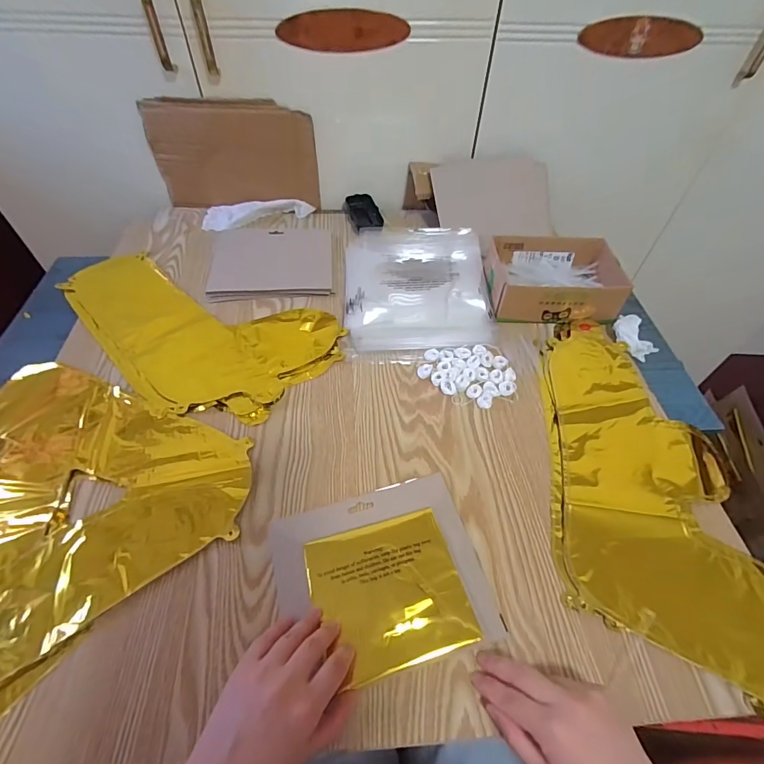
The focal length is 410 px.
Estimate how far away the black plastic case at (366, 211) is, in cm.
77.6
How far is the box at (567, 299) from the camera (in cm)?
64.0
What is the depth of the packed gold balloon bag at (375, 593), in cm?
40.1
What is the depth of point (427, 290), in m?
0.642
